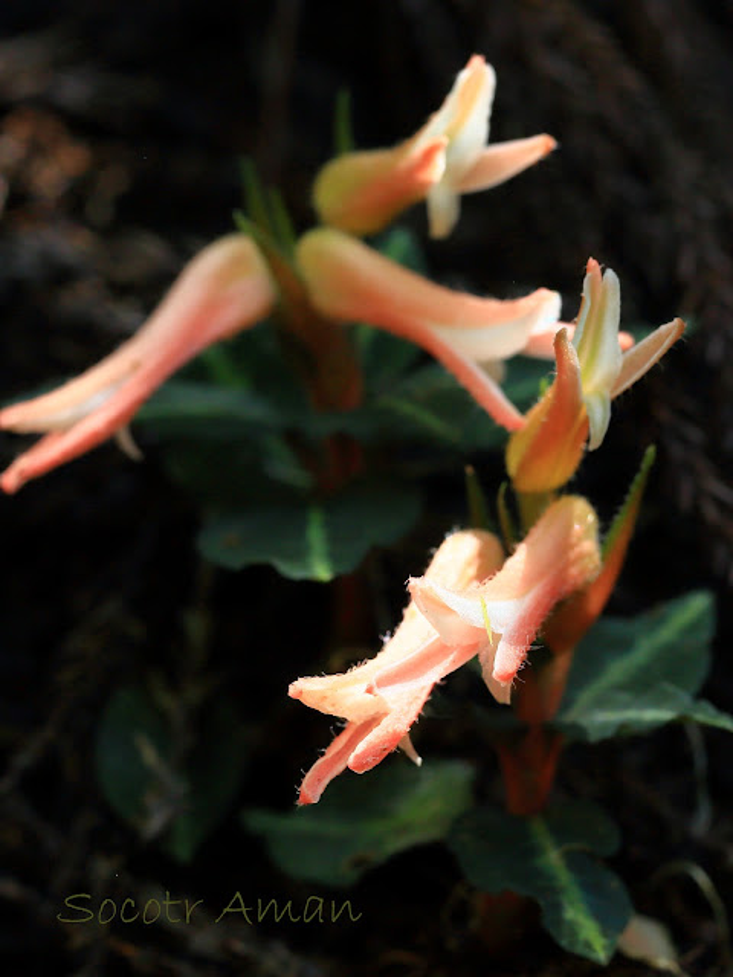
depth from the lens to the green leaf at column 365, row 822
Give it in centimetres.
That's 15.3 cm.

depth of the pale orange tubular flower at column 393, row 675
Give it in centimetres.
That's 11.3 cm.

